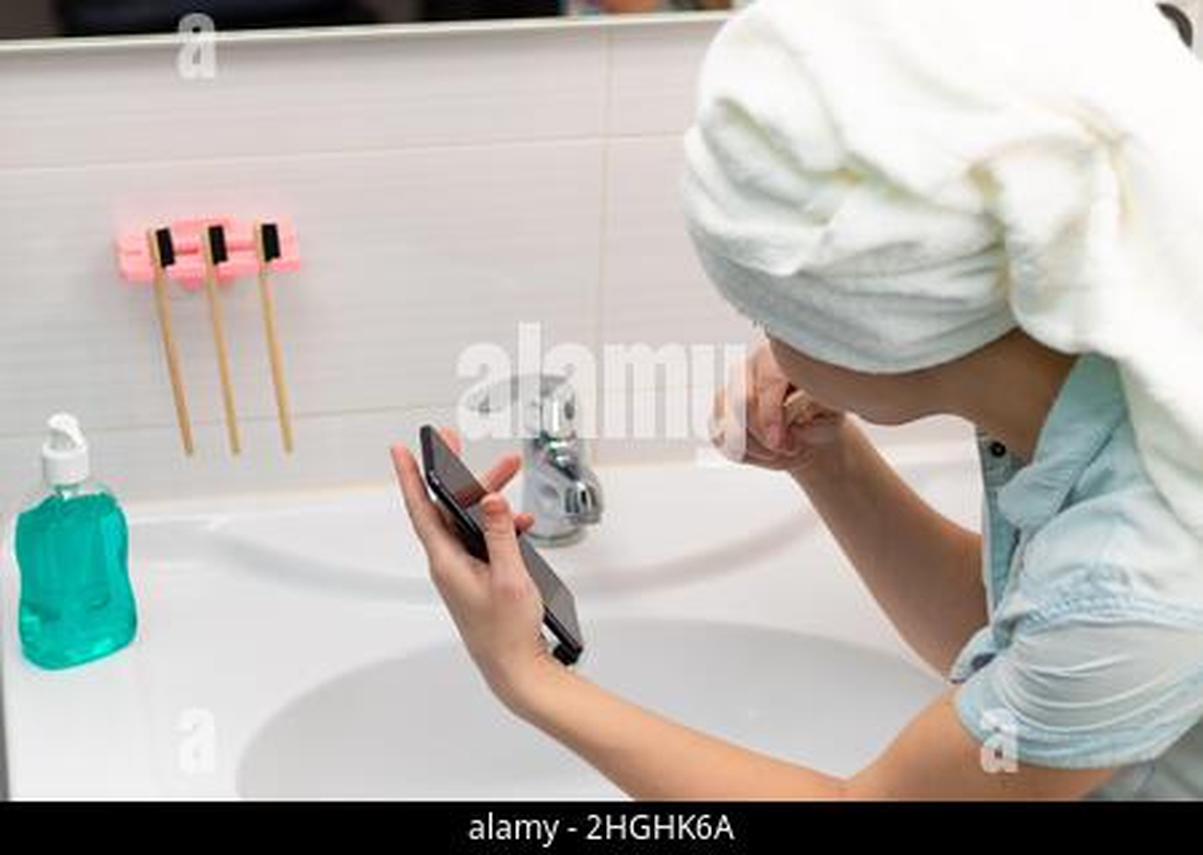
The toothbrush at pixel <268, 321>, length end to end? about 0.18 meters
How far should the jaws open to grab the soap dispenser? about 0.08 meters
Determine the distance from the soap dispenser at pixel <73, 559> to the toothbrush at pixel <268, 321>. about 0.23 meters
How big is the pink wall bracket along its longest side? about 0.14 meters
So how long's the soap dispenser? about 0.19 meters
